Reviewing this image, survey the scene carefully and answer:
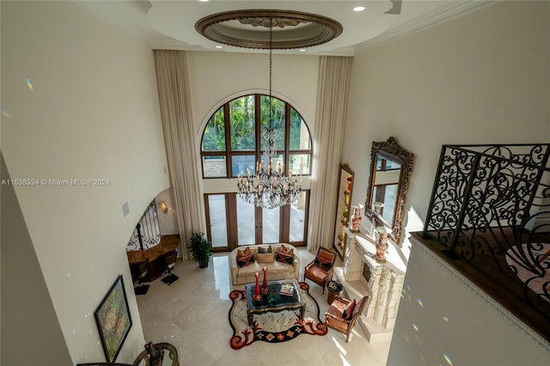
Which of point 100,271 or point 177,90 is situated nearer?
point 100,271

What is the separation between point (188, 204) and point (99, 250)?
12.5ft

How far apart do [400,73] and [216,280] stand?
6441 mm

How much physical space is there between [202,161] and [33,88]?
16.2ft

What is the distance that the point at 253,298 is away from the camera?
590 centimetres

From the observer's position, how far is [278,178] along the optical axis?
4605mm

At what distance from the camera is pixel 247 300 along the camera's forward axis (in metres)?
5.87

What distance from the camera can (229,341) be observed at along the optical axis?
5395 mm

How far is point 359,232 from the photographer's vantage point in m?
6.59

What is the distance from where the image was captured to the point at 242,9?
3.16 metres

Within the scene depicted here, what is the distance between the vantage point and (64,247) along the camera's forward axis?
2.86 metres

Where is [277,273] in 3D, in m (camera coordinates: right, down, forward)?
(0.06, 2.38, 7.00)

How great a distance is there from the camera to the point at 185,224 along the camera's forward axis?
25.0 feet

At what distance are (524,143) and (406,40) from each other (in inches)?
110

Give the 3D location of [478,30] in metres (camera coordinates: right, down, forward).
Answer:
(2.61, -1.96, 3.44)

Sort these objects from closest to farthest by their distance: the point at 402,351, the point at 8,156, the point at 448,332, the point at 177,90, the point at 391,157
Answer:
1. the point at 8,156
2. the point at 448,332
3. the point at 402,351
4. the point at 391,157
5. the point at 177,90

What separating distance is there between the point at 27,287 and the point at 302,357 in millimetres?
4525

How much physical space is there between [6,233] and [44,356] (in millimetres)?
1510

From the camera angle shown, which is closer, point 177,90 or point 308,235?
point 177,90

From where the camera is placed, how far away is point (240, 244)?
27.8 ft

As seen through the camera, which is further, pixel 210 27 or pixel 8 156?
pixel 210 27

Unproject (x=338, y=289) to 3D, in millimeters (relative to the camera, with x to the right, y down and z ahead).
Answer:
(1475, 2498, 6234)

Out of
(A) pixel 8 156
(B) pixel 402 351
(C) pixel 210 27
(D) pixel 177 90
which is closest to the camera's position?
(A) pixel 8 156
